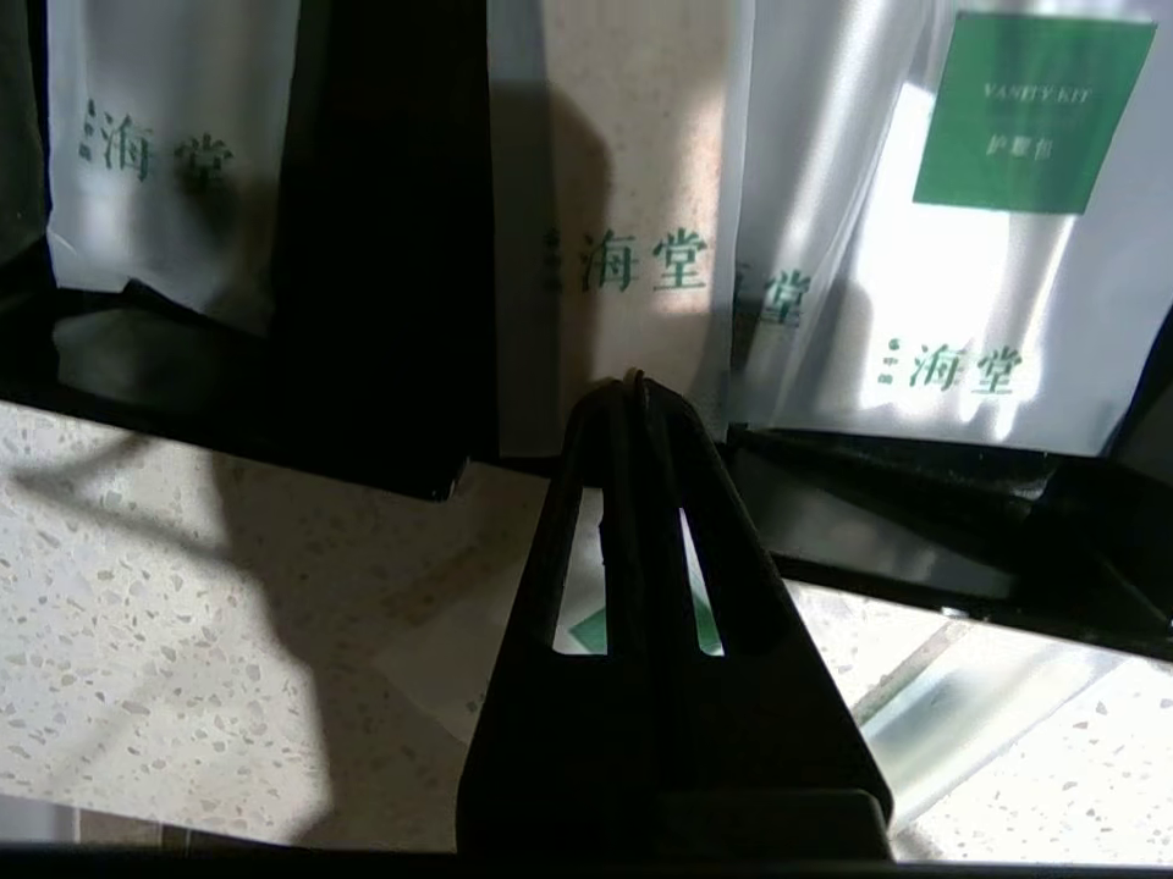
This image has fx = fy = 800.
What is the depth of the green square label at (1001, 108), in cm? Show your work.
Actual span ~ 3.0 cm
Endpoints: (937, 102), (1119, 120)
Span in pixels = sqrt((1119 - 937)**2 + (120 - 102)**2) = 183 px
Distance from the camera = focal length * actual span / span in pixels = 800 * 3.0 / 183 = 13.1 cm
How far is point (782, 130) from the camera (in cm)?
11.9
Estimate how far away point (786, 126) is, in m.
0.119
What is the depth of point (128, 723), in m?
0.213
